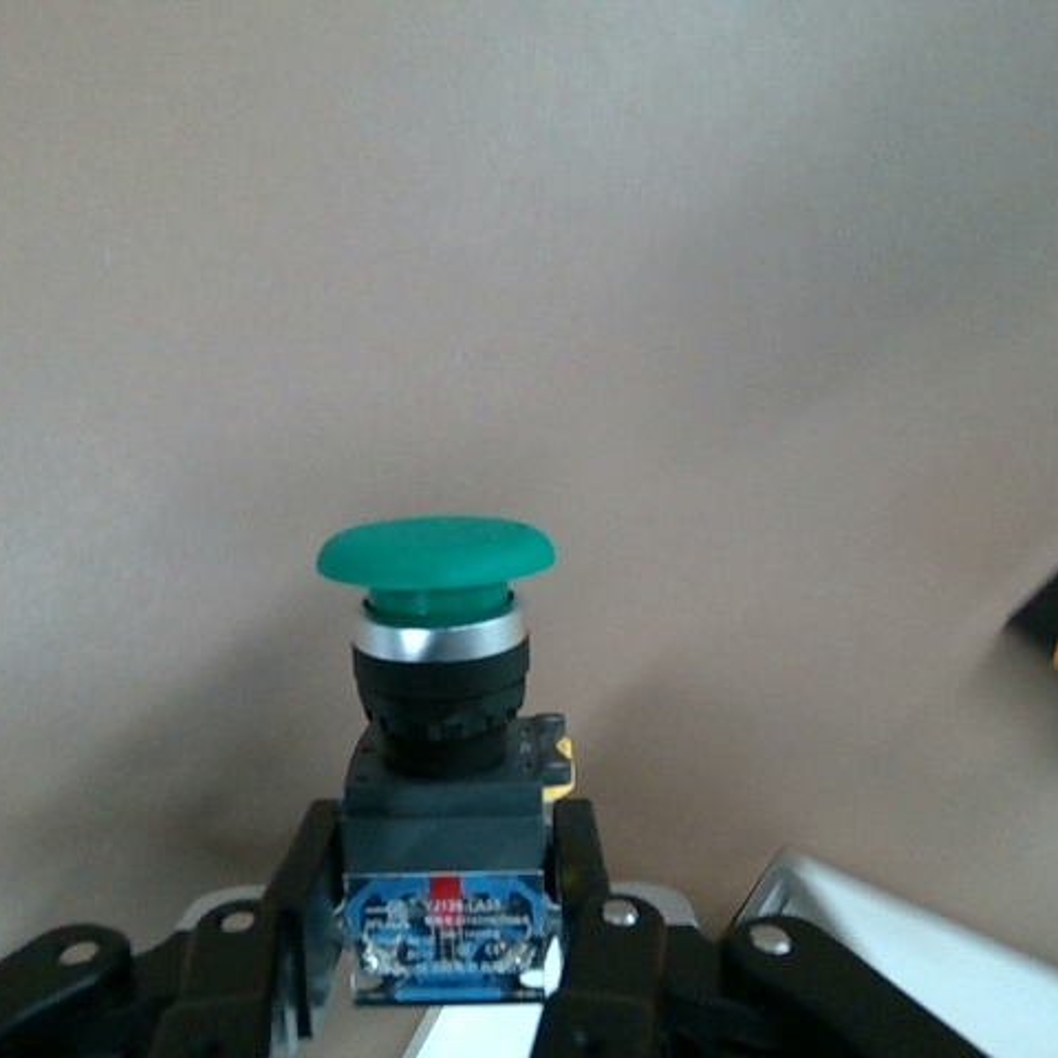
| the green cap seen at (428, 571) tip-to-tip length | 3.6 cm |
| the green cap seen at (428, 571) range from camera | 12.9 cm |
